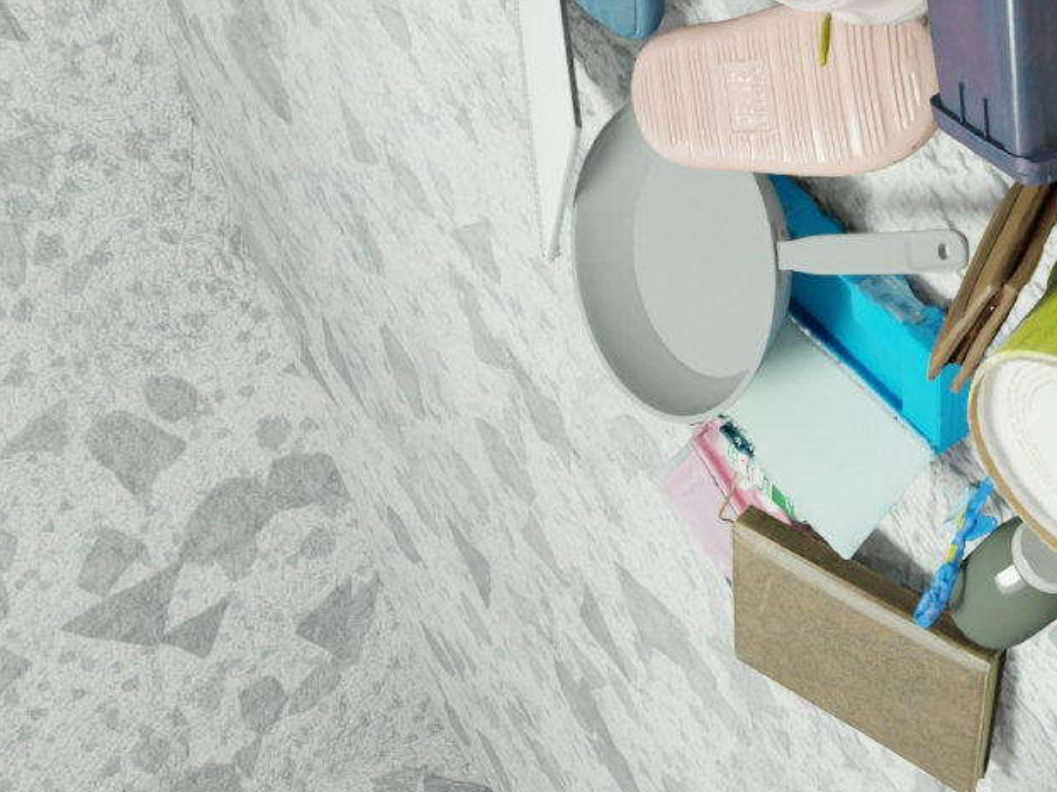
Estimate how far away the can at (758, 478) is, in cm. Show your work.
Opposite edges: (721, 419), (790, 522)
Actual span across the view ≈ 8.8 cm
Apparent span = √((790 - 721)² + (522 - 419)²) = 124 px
Focal length ≈ 1560 px
Distance from the camera = focal length · actual span / apparent span = 1560 · 8.8 / 124 = 110.7 cm
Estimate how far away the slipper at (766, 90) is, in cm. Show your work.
Opposite edges: (630, 90), (937, 90)
Actual span across the view ≈ 16.2 cm
Apparent span = 937 - 630 = 307 px
Distance from the camera = focal length · actual span / apparent span = 1560 · 16.2 / 307 = 82.3 cm
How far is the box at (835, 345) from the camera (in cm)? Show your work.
Opposite edges: (772, 179), (850, 556)
Actual span across the view ≈ 23.9 cm
Apparent span = √((850 - 772)² + (556 - 179)²) = 385 px
Distance from the camera = focal length · actual span / apparent span = 1560 · 23.9 / 385 = 96.8 cm
